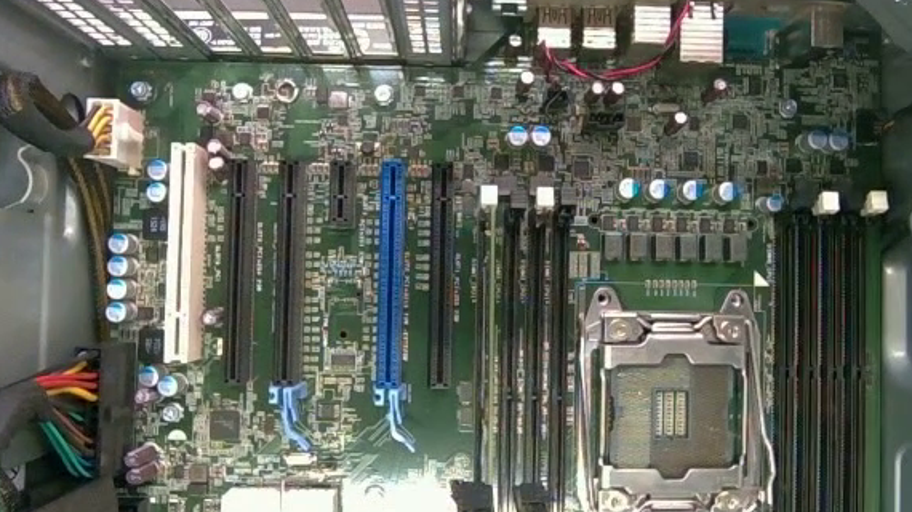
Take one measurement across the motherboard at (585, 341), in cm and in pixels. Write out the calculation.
Real size ≈ 30.6 cm
Edge pixels: (139, 357), (878, 331)
Size in the image = √((878 − 139)² + (357 − 331)²) = 739 px
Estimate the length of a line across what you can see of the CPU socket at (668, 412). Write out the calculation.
Real size ≈ 7.8 cm
Edge pixels: (576, 412), (762, 412)
Size in the image = 762 − 576 = 186 px
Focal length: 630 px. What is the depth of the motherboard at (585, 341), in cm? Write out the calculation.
Distance from the camera = focal length × real size ÷ size in the image = 630 × 30.6 ÷ 739 = 26.1 cm
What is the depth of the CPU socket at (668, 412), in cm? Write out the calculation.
Distance from the camera = focal length × real size ÷ size in the image = 630 × 7.8 ÷ 186 = 26.4 cm
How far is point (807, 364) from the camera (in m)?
0.260
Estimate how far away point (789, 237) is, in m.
0.261
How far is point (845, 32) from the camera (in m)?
0.266
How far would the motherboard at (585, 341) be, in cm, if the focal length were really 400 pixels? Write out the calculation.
Distance from the camera = focal length × real size ÷ size in the image = 400 × 30.6 ÷ 739 = 16.6 cm
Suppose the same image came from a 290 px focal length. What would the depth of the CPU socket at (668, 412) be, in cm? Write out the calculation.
Distance from the camera = focal length × real size ÷ size in the image = 290 × 7.8 ÷ 186 = 12.2 cm
